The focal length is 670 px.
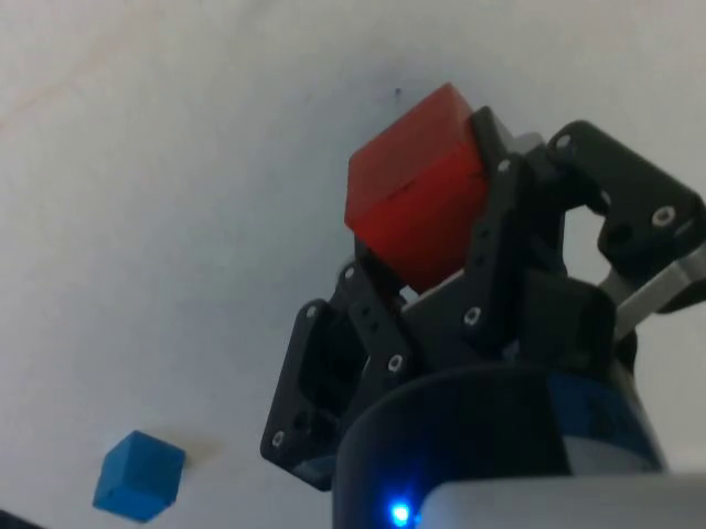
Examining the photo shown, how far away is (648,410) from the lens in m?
0.553

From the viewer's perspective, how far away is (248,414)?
1.809ft

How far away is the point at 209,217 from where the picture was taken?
1.351 ft

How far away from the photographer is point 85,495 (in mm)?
637

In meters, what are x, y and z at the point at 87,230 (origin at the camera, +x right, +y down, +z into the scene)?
(-0.166, -0.028, 0.419)

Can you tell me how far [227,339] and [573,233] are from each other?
0.250 meters

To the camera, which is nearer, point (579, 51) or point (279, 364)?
point (579, 51)

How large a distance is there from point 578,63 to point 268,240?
20.6cm

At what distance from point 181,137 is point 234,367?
200mm

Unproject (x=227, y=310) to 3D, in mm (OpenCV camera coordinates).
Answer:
(-89, 24, 468)

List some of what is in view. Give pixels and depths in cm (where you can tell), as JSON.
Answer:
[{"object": "small blue cube", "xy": [138, 477], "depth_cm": 54.1}, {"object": "red cube", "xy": [418, 198]}]

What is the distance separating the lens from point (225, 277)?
44.6 centimetres

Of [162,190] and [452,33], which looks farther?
[162,190]

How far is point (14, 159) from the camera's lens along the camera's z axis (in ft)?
1.256

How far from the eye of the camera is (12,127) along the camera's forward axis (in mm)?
369

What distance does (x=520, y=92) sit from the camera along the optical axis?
355 mm

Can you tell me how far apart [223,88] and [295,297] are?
15.7 cm
